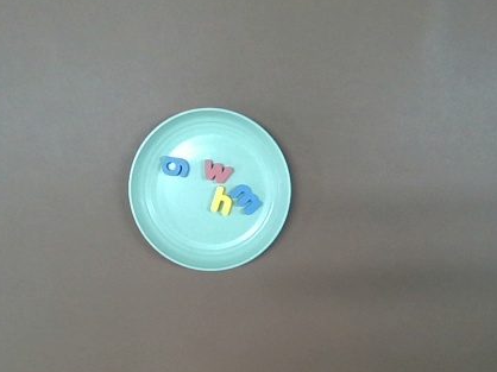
Q: I'm about to grab the green plate seen at [183, 183]. How wide is it? I need it in centimeters. Use a full sentence.
A: The breadth of the green plate seen at [183, 183] is about 19.9 cm.
